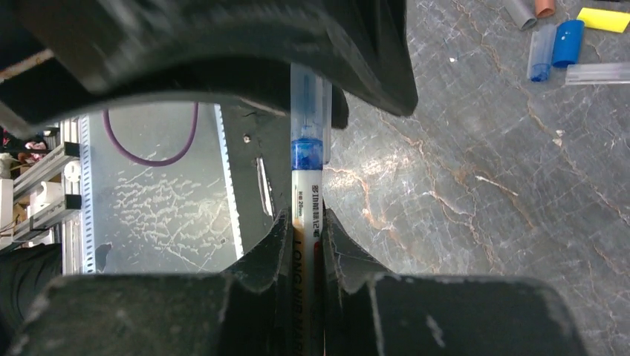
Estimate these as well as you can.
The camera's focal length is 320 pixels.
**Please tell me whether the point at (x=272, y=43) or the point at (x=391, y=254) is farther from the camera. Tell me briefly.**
the point at (x=391, y=254)

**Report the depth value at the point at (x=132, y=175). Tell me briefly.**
53 centimetres, roughly.

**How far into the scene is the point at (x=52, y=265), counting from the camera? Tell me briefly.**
Approximately 68 centimetres.

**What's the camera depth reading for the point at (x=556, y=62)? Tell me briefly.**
Somewhere near 24 centimetres.

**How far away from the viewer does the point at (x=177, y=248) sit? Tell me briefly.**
Approximately 45 centimetres.

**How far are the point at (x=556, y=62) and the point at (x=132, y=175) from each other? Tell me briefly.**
Somewhere around 57 centimetres.

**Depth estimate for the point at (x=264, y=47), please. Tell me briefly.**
About 7 centimetres from the camera.

